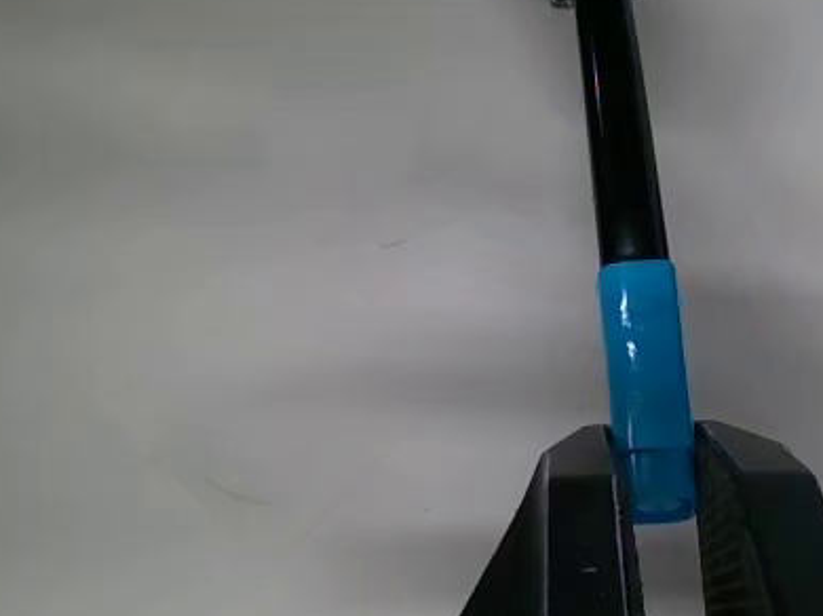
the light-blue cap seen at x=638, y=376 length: 0.032 meters.
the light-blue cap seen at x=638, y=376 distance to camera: 0.099 meters.
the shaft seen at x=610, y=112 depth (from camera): 0.110 meters.
